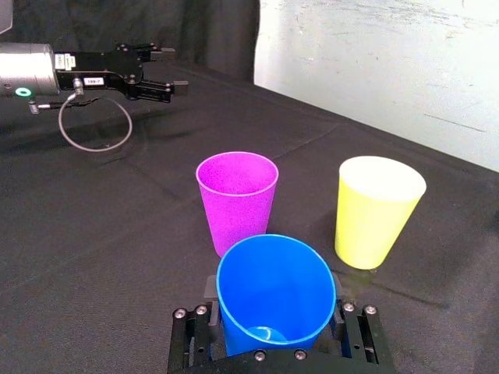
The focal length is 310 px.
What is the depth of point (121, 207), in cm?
32.6
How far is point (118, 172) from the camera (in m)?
0.381
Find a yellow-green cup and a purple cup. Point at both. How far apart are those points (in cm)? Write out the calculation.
Yellow-green cup: at (376, 211), depth ~ 21.8 cm
Purple cup: at (236, 198), depth ~ 21.2 cm
Offset in the image plane ~ 9.9 cm
Depth offset = 21.8 - 21.2 = 0.6 cm
Total distance = sqrt(offset in the image plane**2 + depth offset**2) = sqrt(9.9**2 + 0.6**2) = 9.9 cm
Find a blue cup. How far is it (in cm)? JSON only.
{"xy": [273, 280], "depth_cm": 18.2}
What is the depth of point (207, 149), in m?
0.433
